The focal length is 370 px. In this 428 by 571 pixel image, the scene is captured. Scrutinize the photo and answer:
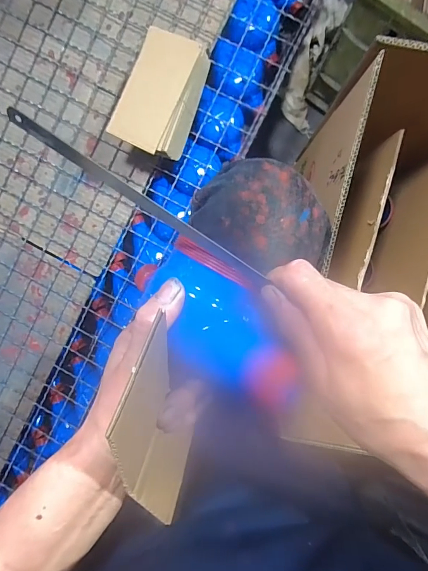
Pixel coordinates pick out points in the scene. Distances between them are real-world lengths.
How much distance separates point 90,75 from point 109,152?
0.122 metres

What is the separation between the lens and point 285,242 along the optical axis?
29.2 cm

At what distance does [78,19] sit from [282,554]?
698 mm

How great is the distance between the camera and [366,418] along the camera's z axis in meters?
0.194

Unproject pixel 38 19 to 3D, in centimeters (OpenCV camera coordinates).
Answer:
(-26.3, -39.9, 55.4)

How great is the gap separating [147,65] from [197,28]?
0.421 feet

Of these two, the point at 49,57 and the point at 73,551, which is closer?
the point at 73,551

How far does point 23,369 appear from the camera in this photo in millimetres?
594

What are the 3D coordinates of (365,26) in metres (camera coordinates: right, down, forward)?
(0.208, -0.358, 0.509)

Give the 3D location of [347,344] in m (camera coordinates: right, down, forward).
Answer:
(0.068, 0.030, 0.187)

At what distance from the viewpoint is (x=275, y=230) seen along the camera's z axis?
28.8 centimetres

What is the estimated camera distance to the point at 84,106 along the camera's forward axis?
57.4 cm

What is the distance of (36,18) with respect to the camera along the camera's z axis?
55.5 cm

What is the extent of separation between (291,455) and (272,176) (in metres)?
0.273

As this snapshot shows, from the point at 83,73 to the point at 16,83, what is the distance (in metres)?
0.103

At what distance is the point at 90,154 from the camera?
0.576 m

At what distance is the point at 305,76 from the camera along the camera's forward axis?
27.40 inches

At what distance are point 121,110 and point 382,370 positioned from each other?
0.468 m

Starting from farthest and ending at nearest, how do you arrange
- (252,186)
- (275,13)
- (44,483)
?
(275,13) > (252,186) > (44,483)

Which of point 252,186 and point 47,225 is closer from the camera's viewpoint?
point 252,186

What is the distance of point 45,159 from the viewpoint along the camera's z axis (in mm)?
579

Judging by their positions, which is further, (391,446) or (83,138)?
(83,138)

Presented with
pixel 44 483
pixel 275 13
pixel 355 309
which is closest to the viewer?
pixel 355 309
